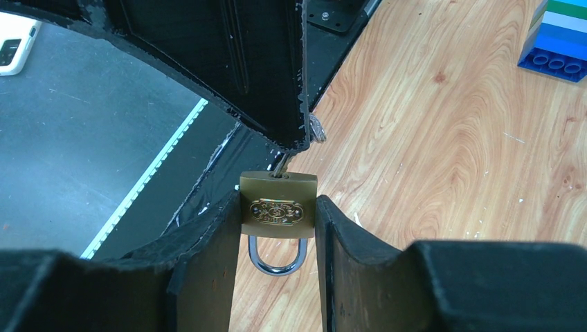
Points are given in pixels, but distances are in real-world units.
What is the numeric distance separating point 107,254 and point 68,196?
9.6 centimetres

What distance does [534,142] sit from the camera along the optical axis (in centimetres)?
31.7

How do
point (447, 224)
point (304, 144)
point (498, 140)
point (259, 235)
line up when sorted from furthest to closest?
point (498, 140) → point (447, 224) → point (304, 144) → point (259, 235)

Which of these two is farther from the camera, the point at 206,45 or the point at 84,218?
the point at 84,218

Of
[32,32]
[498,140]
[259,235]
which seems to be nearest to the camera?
[259,235]

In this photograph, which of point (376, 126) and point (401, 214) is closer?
point (401, 214)

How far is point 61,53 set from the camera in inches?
17.33

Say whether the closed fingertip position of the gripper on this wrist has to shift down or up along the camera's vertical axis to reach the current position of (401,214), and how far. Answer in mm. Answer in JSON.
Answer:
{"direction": "down", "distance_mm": 34}

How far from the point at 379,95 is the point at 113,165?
333 mm

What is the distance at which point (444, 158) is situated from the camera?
0.320 meters

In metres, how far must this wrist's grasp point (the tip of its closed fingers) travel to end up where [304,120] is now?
0.047

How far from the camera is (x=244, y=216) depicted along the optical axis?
0.138m

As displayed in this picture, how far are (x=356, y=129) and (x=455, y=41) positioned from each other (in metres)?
0.182

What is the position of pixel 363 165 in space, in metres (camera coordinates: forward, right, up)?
(0.327, 0.081, -0.002)

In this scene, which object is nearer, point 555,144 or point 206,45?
point 206,45

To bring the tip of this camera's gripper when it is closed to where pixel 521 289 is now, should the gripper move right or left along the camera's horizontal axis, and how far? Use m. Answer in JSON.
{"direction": "right", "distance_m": 0.030}

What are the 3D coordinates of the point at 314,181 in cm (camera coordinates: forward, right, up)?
(13.7, 1.1, -0.8)

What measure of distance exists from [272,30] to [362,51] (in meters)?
0.319

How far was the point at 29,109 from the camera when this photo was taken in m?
0.406

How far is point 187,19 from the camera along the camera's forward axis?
0.311ft

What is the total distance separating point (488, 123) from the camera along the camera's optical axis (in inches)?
13.00

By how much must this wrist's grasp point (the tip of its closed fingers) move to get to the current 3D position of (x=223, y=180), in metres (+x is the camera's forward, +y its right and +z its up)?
(0.188, -0.070, 0.000)

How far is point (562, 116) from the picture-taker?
0.324 metres

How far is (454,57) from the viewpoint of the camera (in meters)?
0.368

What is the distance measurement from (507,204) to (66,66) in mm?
590

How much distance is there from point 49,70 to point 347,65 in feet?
1.405

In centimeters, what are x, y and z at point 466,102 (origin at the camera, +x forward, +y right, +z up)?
(34.3, 20.5, 7.2)
